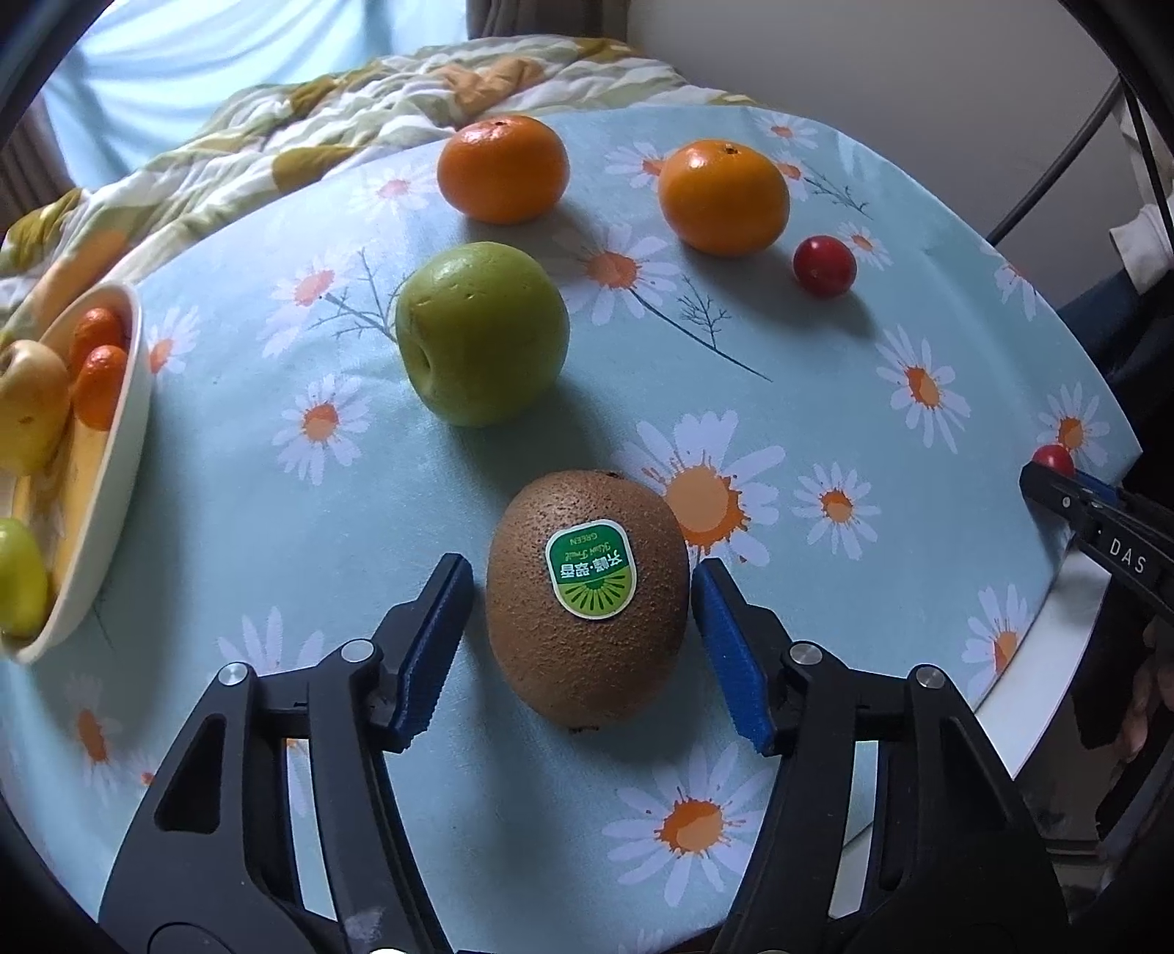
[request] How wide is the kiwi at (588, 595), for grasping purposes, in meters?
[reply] Roughly 0.046 m.
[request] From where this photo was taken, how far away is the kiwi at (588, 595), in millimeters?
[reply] The kiwi at (588, 595) sits about 90 mm away.
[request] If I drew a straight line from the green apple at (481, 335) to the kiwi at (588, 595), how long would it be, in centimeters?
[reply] The distance is about 6.6 cm.
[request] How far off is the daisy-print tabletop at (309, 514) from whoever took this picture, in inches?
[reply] 5.0 in from the camera.
